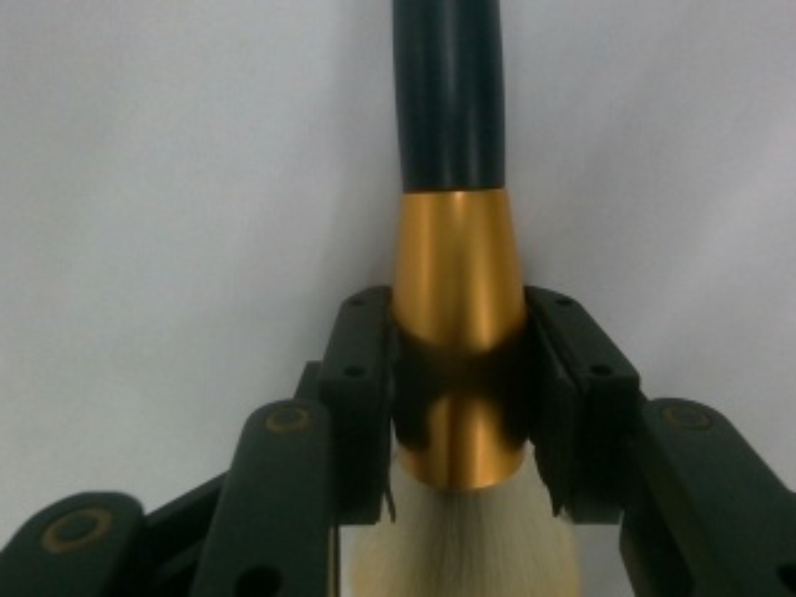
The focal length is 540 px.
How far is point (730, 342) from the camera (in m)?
0.12
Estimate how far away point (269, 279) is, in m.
0.10
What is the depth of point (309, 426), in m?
0.07
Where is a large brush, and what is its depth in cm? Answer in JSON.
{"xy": [453, 259], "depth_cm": 7.6}
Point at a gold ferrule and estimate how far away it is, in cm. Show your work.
Location: (458, 307)
Edges: (458, 192), (458, 488)
Span in the image = 488 - 192 = 296 px
Real span ≈ 4.3 cm
Depth = focal length · real span / span in the image = 540 · 4.3 / 296 = 7.8 cm
